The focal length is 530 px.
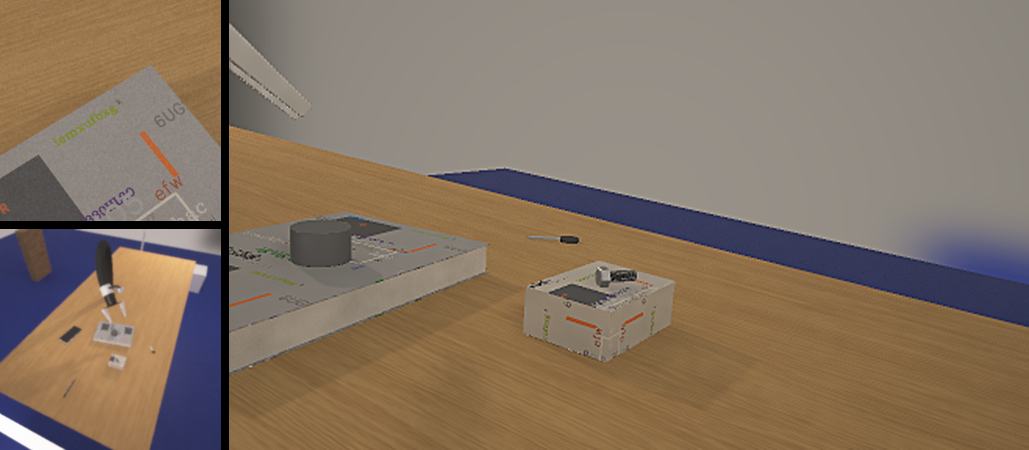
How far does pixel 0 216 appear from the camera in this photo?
0.267 m

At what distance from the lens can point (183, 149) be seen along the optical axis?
29.0 cm

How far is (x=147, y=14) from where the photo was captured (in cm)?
35.9

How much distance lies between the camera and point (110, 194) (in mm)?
276

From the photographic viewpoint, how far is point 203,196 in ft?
0.913

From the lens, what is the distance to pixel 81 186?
277mm

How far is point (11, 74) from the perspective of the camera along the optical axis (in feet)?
1.090
